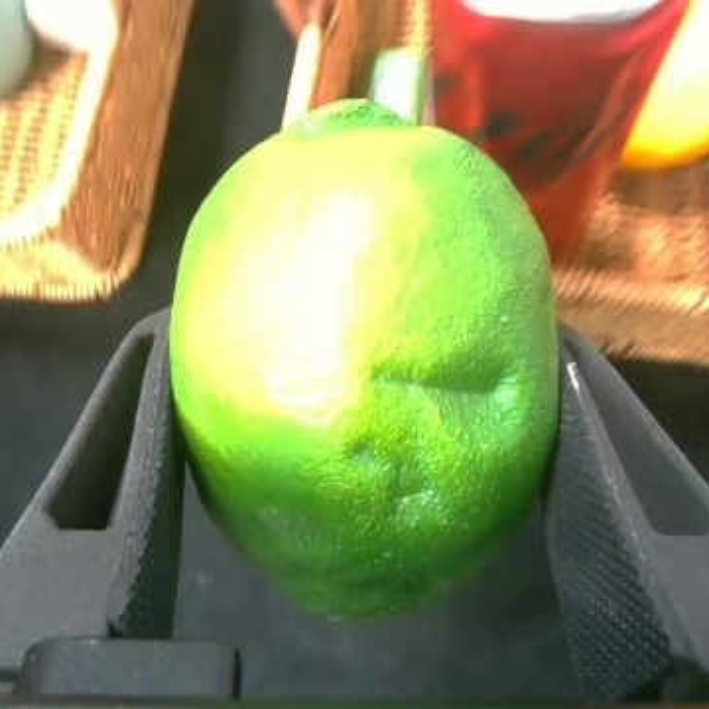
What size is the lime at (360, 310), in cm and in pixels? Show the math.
True size ≈ 8.6 cm
Opposite edges: (342, 101), (387, 613)
Size in pixels = √((387 − 342)² + (613 − 101)²) = 514 px
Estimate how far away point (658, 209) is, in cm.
25.8
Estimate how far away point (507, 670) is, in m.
0.230
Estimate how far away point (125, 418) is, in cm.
11.0
